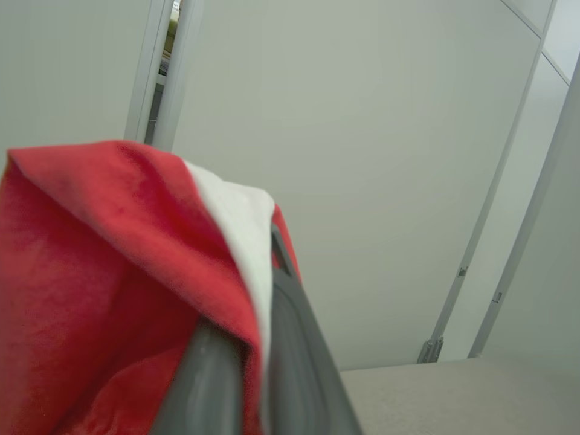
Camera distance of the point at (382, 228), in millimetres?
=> 831 millimetres
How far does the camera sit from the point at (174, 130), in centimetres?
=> 49.4 centimetres
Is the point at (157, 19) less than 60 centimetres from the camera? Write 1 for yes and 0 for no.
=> 1
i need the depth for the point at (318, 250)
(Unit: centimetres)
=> 73.4 centimetres
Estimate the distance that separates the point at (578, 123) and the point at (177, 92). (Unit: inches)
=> 42.1 inches
